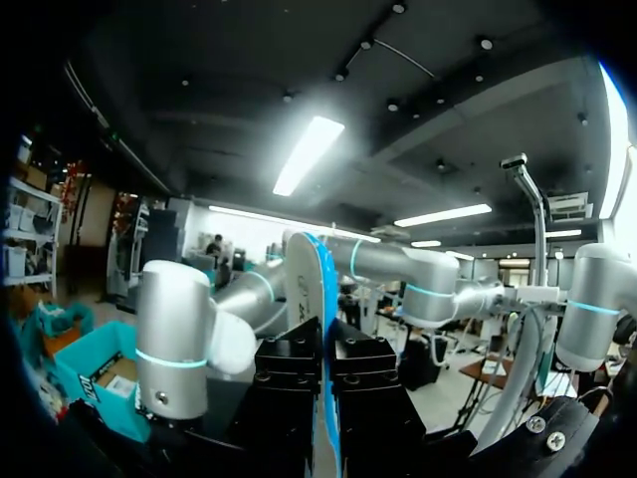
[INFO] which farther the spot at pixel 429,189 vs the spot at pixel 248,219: spot at pixel 248,219
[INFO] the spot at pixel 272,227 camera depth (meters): 5.8
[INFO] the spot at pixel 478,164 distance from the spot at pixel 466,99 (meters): 2.1
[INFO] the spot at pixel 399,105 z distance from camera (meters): 2.0
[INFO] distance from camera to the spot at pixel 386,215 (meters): 6.1
